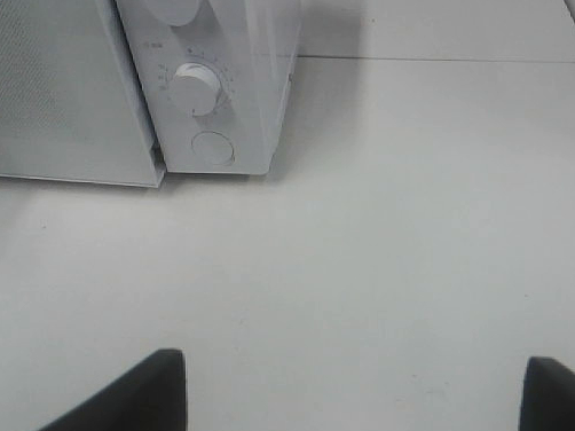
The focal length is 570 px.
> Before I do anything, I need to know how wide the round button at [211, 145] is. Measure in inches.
Just about 1.3 inches.
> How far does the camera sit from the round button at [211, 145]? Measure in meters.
It's 0.484 meters away.
